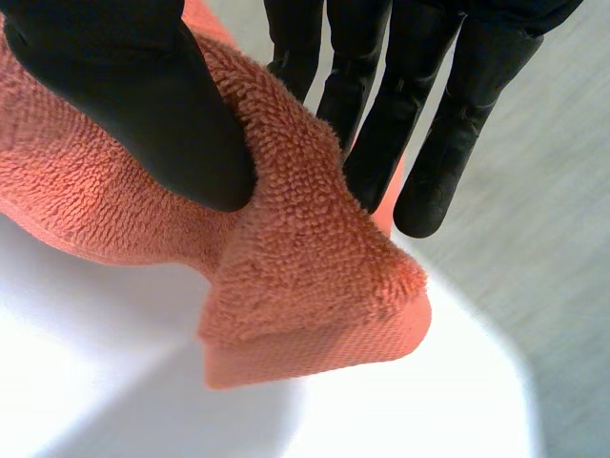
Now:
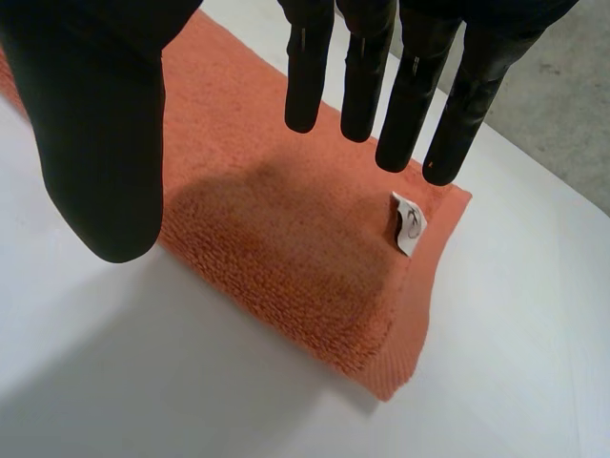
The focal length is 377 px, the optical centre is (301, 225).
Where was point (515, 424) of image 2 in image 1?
out of view
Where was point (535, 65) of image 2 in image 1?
[458, 203]
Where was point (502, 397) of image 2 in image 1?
out of view
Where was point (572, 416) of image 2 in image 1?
out of view
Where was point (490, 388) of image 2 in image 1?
out of view
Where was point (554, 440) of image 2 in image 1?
out of view
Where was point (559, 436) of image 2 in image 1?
out of view
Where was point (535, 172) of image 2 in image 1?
[452, 308]
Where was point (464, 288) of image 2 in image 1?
out of view
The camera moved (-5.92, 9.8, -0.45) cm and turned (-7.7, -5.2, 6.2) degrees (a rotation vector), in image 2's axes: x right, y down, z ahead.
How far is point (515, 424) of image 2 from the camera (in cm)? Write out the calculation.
Same point in image 1: out of view, so can't triangulate
Depth ≈ 19.2 cm
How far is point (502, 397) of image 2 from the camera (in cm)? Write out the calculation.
Same point in image 1: out of view, so can't triangulate
Depth ≈ 19.9 cm
